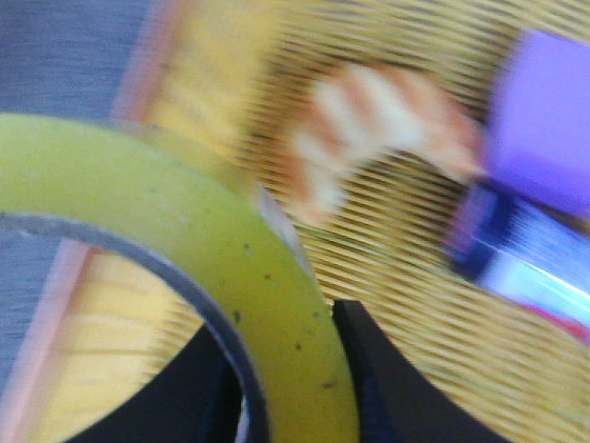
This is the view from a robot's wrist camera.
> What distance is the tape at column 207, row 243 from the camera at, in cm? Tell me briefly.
7.5 centimetres.
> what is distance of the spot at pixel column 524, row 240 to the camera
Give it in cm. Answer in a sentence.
Its depth is about 24.7 centimetres.
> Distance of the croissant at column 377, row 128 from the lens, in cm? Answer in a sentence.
It's roughly 26.1 centimetres from the lens.
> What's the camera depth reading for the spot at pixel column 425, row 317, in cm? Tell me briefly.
Estimated at 28.2 centimetres.
